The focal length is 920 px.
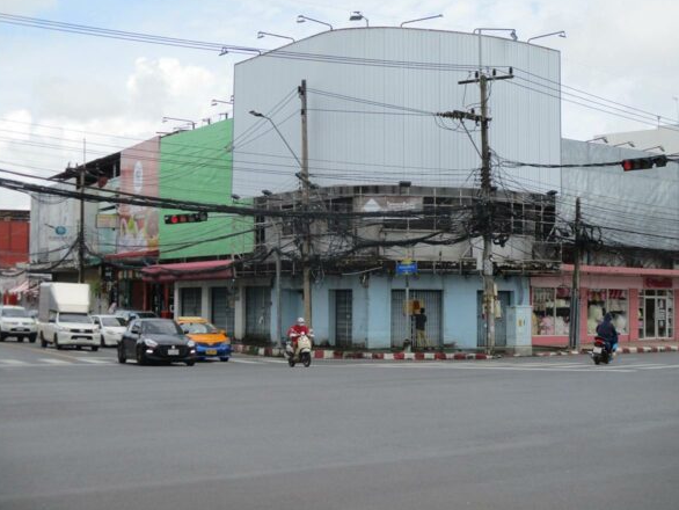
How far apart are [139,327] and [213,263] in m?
17.2

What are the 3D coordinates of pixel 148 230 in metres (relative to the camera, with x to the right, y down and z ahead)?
(-12.31, -1.61, 59.12)

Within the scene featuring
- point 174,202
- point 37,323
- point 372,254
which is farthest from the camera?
point 37,323

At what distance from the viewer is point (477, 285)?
42.0 meters

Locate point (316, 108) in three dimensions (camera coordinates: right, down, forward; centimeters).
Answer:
(-108, -700, 4370)

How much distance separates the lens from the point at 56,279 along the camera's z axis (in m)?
77.9

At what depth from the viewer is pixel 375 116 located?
42.4 meters

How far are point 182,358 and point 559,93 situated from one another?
25729 millimetres

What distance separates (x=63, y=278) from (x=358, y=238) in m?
45.3

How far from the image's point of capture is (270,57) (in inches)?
1868

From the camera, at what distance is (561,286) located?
46.2 m

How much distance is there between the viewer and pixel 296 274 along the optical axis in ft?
141

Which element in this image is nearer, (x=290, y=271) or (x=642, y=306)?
(x=290, y=271)

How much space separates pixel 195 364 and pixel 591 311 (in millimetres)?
24321

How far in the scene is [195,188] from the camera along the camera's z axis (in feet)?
174

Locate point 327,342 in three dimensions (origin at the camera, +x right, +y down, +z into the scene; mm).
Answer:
(-560, 4027, 42137)

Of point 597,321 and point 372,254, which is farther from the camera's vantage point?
point 597,321

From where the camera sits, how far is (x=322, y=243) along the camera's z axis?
42032mm

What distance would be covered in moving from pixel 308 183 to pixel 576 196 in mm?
16117

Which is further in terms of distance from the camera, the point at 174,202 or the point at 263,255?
the point at 263,255

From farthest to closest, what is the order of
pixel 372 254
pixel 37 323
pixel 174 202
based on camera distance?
1. pixel 37 323
2. pixel 372 254
3. pixel 174 202

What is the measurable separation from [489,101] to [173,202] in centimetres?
2113

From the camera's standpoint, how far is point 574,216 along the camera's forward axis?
150 ft
